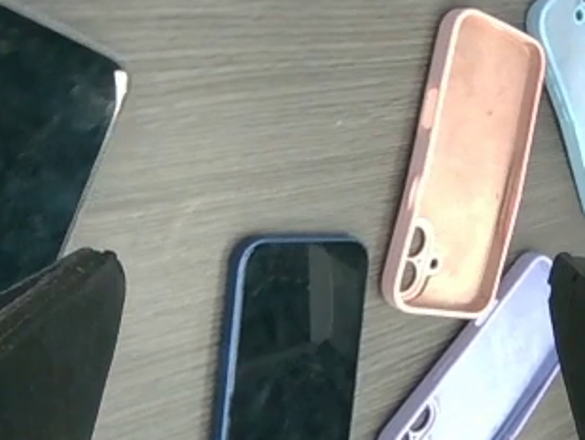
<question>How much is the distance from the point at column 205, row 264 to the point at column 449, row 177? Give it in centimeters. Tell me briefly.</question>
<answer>Estimated: 13.8 cm.</answer>
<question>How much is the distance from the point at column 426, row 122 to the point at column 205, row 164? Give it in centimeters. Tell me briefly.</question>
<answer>Estimated: 11.4 cm.</answer>
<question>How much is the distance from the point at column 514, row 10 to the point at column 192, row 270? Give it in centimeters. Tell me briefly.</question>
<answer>Estimated: 21.8 cm.</answer>
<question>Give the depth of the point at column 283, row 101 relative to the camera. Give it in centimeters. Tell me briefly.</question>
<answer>Approximately 31.1 cm.</answer>
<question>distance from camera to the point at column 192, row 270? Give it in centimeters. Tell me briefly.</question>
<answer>The depth is 30.2 cm.</answer>
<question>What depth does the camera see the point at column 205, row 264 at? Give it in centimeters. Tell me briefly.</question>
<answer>Looks like 30.6 cm.</answer>
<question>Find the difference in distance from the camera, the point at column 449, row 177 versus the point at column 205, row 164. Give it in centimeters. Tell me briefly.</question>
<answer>7.5 cm farther.</answer>
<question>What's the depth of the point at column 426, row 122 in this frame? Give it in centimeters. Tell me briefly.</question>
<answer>About 35.0 cm.</answer>
